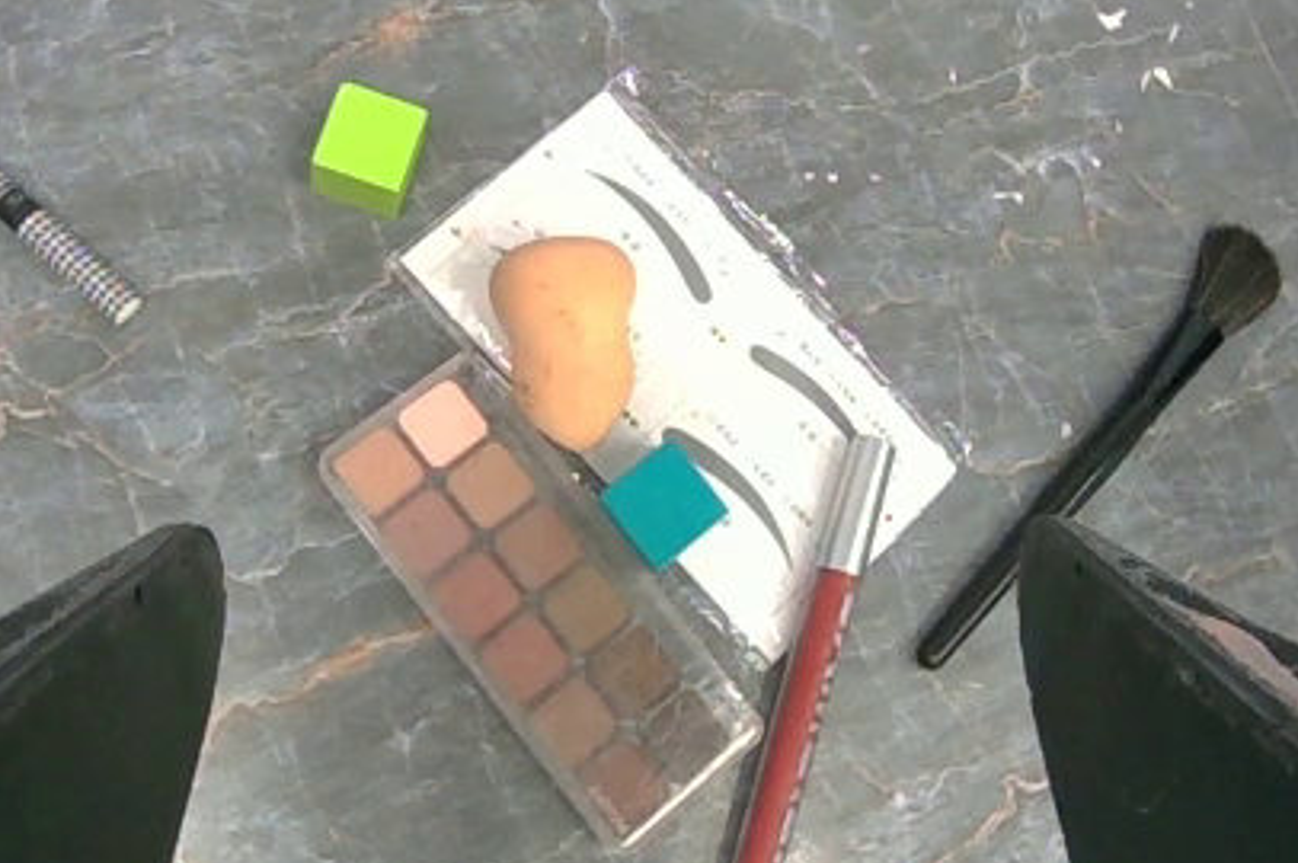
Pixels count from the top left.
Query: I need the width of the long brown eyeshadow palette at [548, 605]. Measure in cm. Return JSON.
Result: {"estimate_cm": 5.2}
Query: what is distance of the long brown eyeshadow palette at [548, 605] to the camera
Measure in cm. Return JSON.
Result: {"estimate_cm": 36.6}
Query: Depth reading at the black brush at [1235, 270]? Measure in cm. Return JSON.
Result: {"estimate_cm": 42.9}
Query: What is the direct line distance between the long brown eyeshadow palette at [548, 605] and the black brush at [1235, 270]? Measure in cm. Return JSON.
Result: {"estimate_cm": 23.9}
